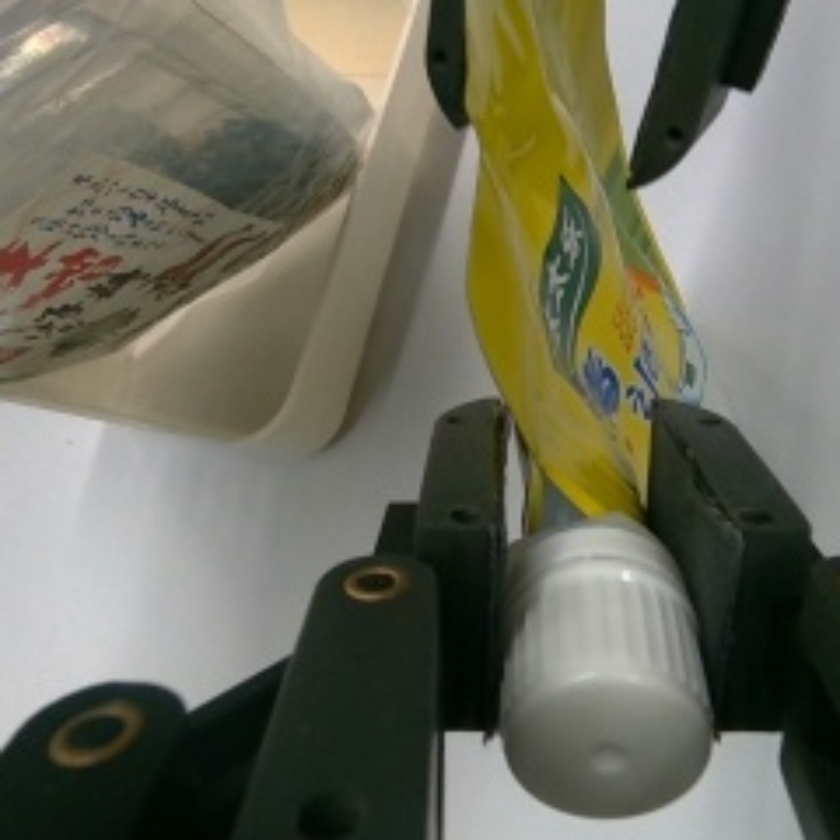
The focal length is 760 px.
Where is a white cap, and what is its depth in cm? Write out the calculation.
Location: (607, 722)
Edges: (504, 685), (697, 652)
Apparent span = √((697 - 504)² + (685 - 652)²) = 196 px
Real span ≈ 2.1 cm
Depth = focal length × real span / apparent span = 760 × 2.1 / 196 = 8.1 cm
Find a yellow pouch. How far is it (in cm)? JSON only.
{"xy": [593, 348], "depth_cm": 10.4}
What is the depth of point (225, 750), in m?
0.067
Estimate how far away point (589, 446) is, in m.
0.101
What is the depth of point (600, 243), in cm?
9.9
